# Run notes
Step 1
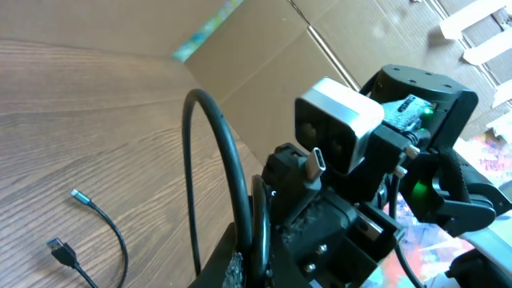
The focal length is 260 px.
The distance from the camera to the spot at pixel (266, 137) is 97.3 cm.
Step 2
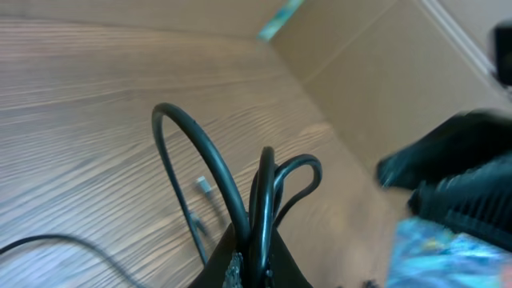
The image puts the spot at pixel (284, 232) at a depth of 50.5 cm.
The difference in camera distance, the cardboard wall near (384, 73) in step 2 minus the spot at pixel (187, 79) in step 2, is 24.3 cm.
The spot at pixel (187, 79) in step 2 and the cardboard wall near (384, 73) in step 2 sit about 60.5 cm from each other.
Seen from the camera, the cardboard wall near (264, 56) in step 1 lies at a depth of 90.9 cm.
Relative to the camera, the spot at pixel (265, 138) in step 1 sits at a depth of 97.5 cm.
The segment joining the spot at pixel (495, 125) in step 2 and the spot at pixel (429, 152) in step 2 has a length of 4.5 cm.
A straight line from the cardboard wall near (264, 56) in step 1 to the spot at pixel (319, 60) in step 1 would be 18.8 cm long.
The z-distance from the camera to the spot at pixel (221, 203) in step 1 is 66.4 cm.
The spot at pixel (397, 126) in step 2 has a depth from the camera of 82.5 cm.
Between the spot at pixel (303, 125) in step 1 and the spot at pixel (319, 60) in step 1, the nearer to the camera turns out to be the spot at pixel (303, 125) in step 1.
